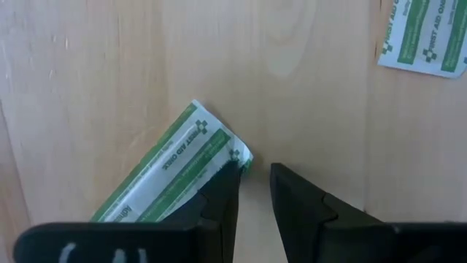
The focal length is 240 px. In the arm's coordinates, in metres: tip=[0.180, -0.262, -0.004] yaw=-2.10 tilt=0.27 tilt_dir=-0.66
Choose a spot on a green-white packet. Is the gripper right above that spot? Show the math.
Green-white packet: pixel (197, 146)
Spot straight below the gripper: (255, 170)
Gap right in the image ≈ -0.028 m
Gap up in the image ≈ 0.012 m
Image right, in the arm's axes = (cos(yaw), sin(yaw)) = (cos(-2.10), sin(-2.10)) = (-0.505, -0.863)
Image up, in the arm's axes = (-sin(yaw), cos(yaw)) = (0.863, -0.505)
Move = gap right * image right + gap up * image up = -0.028 * (-0.505, -0.863) + 0.012 * (0.863, -0.505) = (0.024, 0.018) m
Target = tip + move = (0.180, -0.262) + (0.024, 0.018) = (0.204, -0.244) m
Distance to move = sqrt(0.024^2 + 0.018^2) = 0.030 m
Lined up (within 0.02 m)? 0.030 >= 0.02, so no
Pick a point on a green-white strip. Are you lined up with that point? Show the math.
Green-white strip: pixel (193, 167)
Spot straight below the gripper: (255, 170)
Gap right in the image ≈ -0.031 m
Gap up in the image ≈ 0.002 m
Image right, in the arm's axes = (cos(yaw), sin(yaw)) = (cos(-2.10), sin(-2.10)) = (-0.505, -0.863)
Image up, in the arm's axes = (-sin(yaw), cos(yaw)) = (0.863, -0.505)
Move = gap right * image right + gap up * image up = -0.031 * (-0.505, -0.863) + 0.002 * (0.863, -0.505) = (0.017, 0.026) m
Target = tip + move = (0.180, -0.262) + (0.017, 0.026) = (0.197, -0.236) m
Distance to move = sqrt(0.017^2 + 0.026^2) = 0.031 m
Lined up (within 0.02 m)? 0.031 >= 0.02, so no
